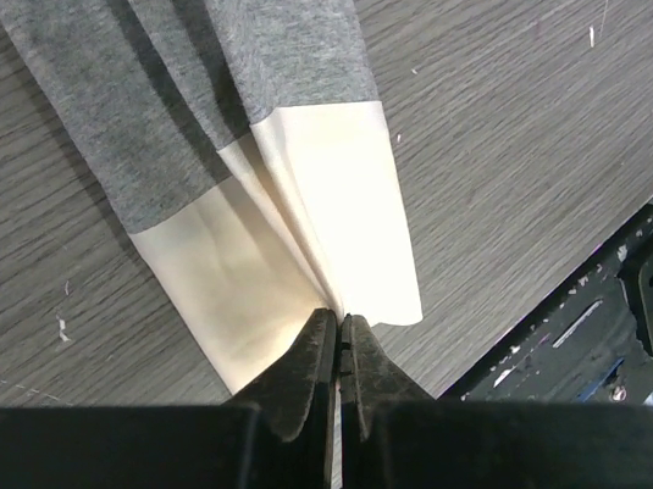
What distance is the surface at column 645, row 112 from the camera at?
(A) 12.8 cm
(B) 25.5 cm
B
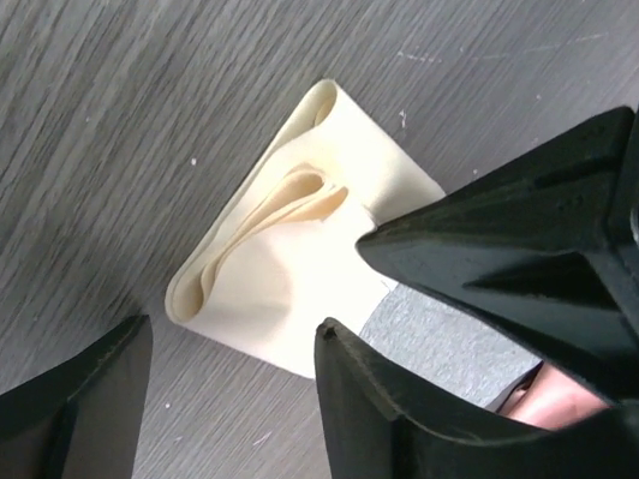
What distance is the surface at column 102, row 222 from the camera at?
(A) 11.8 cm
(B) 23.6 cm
A
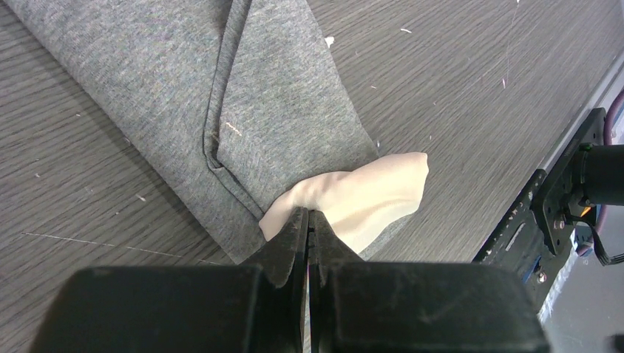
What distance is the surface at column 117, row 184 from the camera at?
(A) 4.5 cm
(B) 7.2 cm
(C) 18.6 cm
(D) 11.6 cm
D
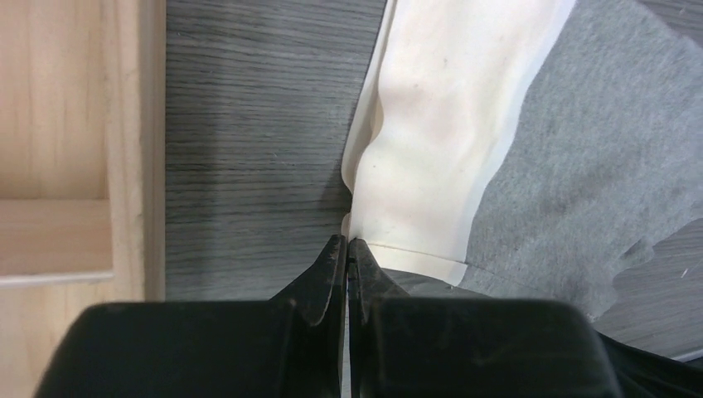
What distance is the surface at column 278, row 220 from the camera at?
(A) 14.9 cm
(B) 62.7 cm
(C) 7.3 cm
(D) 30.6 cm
A
